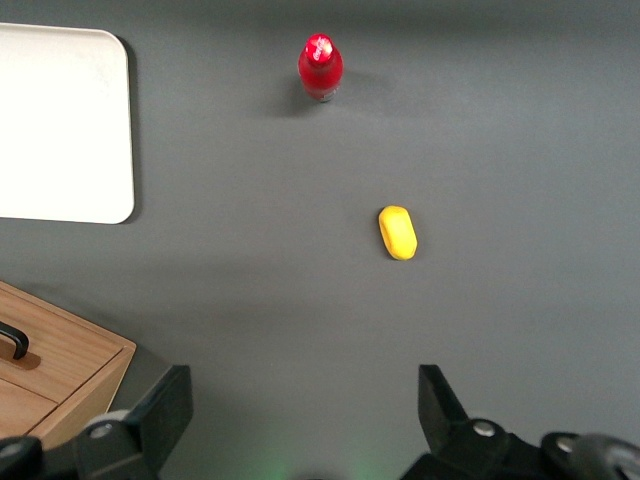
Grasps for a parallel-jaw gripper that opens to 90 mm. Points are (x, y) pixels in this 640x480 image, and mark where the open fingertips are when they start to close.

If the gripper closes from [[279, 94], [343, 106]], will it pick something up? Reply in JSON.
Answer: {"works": false, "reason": "misses"}

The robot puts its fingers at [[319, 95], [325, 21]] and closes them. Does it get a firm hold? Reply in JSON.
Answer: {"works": true}

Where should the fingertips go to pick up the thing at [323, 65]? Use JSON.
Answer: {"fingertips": [[294, 70], [346, 51]]}

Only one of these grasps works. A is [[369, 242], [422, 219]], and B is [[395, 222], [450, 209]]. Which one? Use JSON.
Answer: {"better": "A", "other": "finger_hits_object"}

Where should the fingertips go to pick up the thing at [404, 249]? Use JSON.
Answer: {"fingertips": [[375, 238], [416, 224]]}

